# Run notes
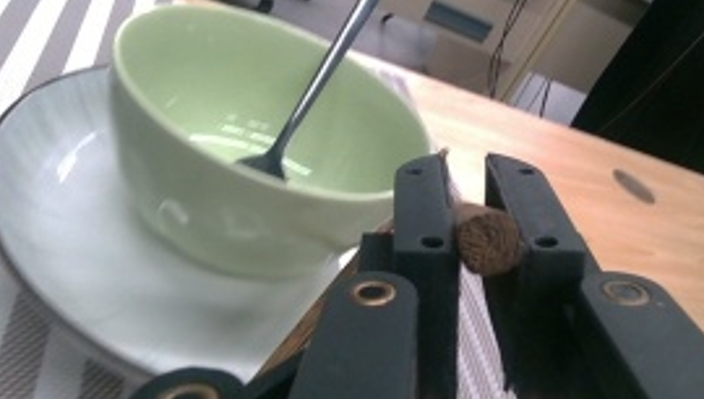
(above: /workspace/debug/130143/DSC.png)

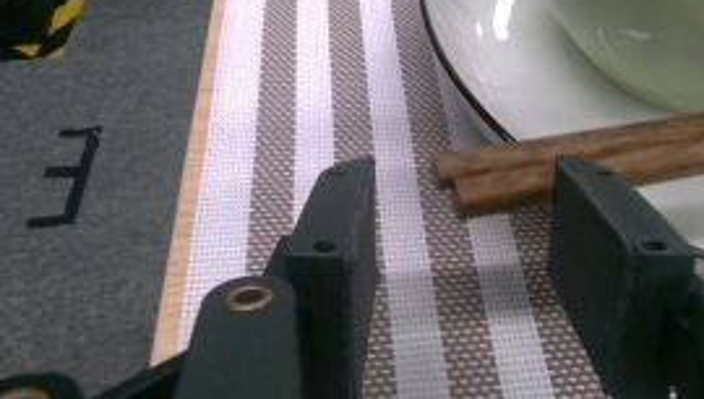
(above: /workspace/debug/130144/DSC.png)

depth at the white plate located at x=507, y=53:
17.2 cm
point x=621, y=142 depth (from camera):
10.7 cm
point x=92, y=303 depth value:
83.4 cm
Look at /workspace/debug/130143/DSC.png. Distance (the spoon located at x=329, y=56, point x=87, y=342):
15.2 cm
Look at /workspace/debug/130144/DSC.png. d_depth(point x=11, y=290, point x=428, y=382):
72.6 cm
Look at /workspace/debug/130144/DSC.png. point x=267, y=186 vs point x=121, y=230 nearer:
point x=267, y=186
